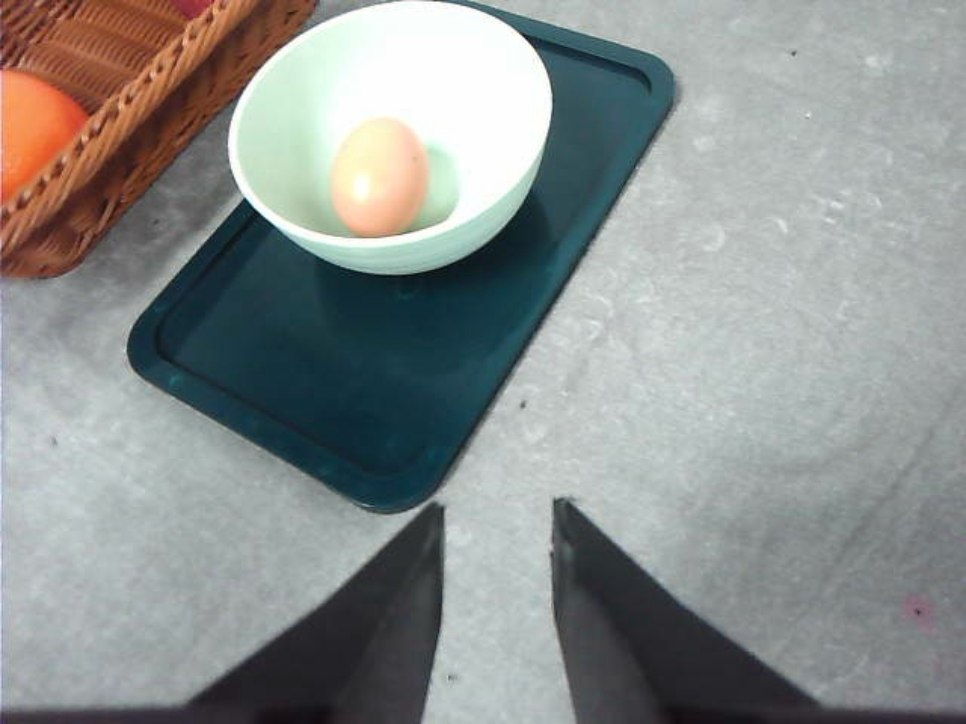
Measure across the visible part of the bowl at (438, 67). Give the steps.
True span ≈ 13.0 cm
Edge pixels: (242, 96), (536, 169)
Span in pixels = √((536 − 242)² + (169 − 96)²) = 303 px
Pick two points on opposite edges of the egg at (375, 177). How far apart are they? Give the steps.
True span ≈ 4.1 cm
Edge pixels: (331, 177), (427, 177)
Span in pixels = 427 − 331 = 96 px
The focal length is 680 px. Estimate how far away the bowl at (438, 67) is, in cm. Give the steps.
Depth = focal length × true span / span in pixels = 680 × 13.0 / 303 = 29.2 cm
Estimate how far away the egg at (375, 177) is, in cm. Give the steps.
Depth = focal length × true span / span in pixels = 680 × 4.1 / 96 = 29.0 cm
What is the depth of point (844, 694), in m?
0.228
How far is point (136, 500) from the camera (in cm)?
28.2
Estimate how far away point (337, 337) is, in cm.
30.4
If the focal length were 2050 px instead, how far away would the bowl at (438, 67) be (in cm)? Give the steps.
Depth = focal length × true span / span in pixels = 2050 × 13.0 / 303 = 88.0 cm
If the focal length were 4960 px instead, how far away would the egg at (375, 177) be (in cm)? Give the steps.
Depth = focal length × true span / span in pixels = 4960 × 4.1 / 96 = 211.8 cm
